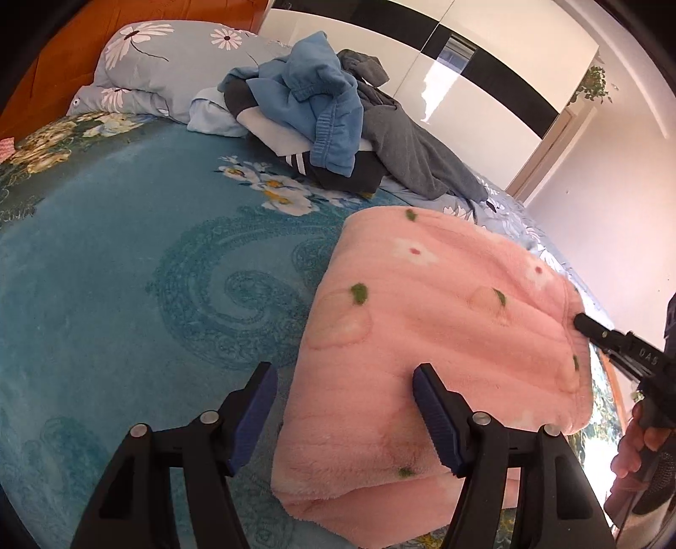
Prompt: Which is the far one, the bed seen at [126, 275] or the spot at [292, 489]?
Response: The bed seen at [126, 275]

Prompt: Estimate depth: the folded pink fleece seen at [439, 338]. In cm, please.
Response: 14 cm

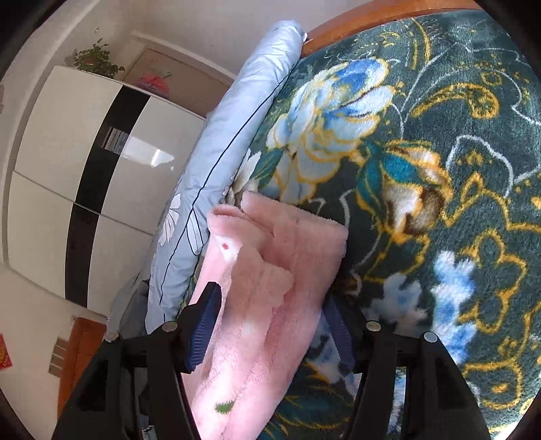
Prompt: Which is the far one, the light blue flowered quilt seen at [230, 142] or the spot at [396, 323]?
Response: The light blue flowered quilt seen at [230, 142]

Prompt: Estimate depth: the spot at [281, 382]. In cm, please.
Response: 10 cm

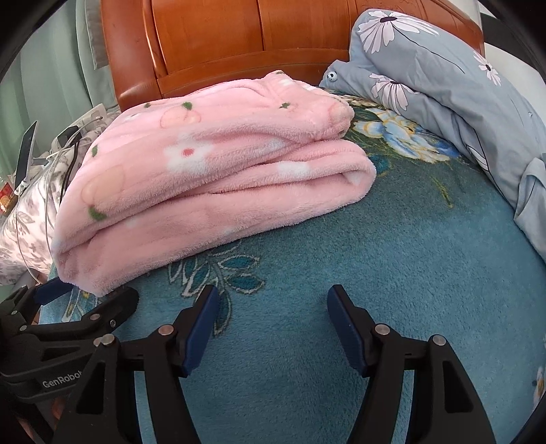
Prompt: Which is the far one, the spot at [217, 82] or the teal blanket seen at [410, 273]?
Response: The spot at [217, 82]

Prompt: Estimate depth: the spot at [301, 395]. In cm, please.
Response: 8 cm

